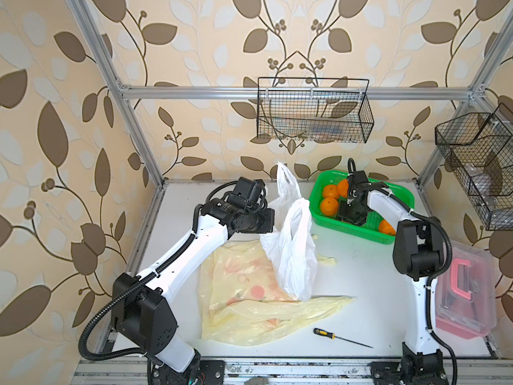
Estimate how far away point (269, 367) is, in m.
0.774
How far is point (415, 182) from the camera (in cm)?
124.7
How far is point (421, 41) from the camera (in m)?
0.826
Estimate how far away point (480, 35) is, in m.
0.811
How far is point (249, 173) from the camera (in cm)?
123.1
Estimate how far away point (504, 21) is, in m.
0.783
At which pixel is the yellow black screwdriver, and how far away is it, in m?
(319, 331), 0.822 m
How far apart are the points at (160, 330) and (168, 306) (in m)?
0.036
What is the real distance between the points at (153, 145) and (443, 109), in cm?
111.6
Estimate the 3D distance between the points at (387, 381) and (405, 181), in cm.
82.3
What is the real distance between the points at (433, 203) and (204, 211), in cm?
105.1
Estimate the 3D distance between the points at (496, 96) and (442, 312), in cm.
68.3
